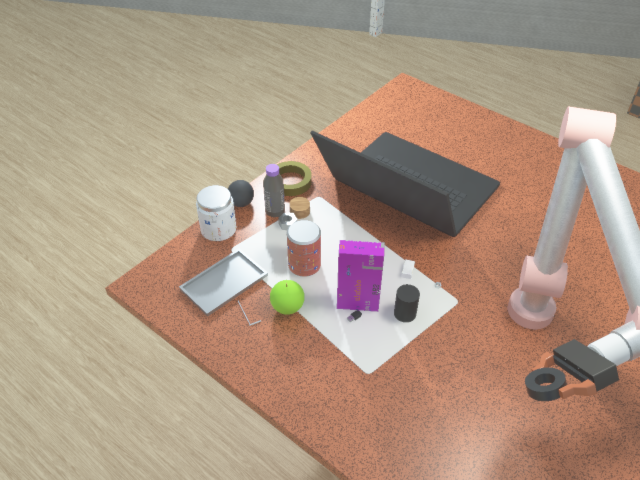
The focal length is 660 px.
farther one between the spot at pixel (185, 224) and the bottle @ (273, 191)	spot at pixel (185, 224)
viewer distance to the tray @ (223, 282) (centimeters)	146
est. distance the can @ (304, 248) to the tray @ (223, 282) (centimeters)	20
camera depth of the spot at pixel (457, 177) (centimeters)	170
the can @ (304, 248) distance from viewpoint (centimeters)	141
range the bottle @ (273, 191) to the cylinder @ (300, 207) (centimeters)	8
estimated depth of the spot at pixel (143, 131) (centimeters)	314
